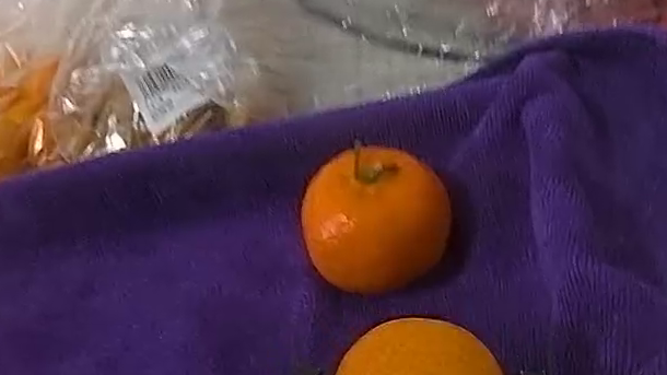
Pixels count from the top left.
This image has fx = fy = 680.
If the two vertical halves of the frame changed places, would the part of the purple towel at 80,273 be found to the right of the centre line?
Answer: yes
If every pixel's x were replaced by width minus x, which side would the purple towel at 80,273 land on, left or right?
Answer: right
